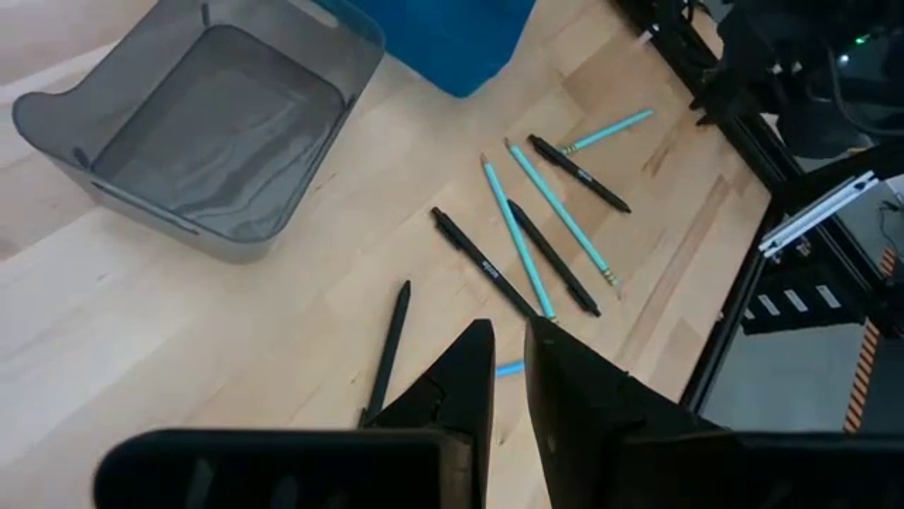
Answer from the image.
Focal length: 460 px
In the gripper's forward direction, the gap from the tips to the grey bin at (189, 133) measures 9.8 inches.
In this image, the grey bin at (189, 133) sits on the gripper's left.
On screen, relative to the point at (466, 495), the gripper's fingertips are higher.
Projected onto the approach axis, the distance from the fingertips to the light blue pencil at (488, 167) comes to 13.7 inches.
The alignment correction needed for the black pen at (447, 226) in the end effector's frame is 0.8 inches to the left and 2.2 inches down.
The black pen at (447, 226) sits 15.8 inches from the camera.
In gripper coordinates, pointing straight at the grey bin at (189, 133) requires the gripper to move up.
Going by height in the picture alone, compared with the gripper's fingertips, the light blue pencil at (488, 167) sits higher.
